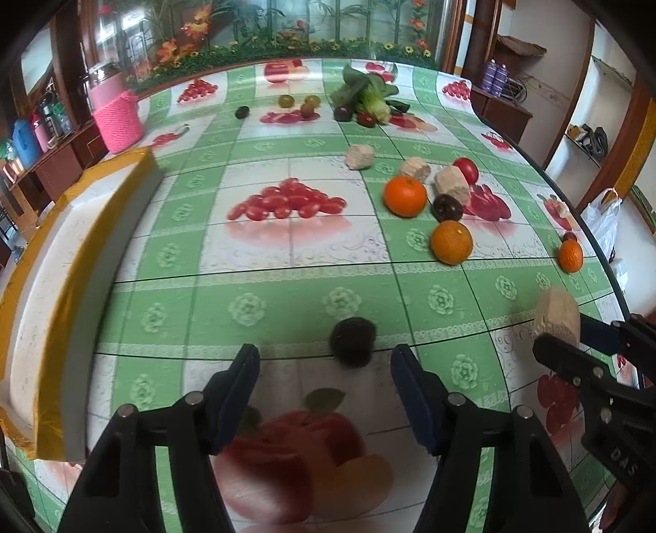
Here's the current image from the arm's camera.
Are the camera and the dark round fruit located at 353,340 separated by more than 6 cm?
Yes
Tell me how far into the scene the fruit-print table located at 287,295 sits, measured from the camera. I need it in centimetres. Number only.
15.1
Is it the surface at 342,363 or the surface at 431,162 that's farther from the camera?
surface at 431,162
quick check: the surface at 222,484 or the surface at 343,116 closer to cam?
surface at 222,484
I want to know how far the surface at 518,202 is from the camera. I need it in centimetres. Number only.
22.7
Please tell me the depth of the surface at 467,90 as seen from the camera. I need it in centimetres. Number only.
38.0
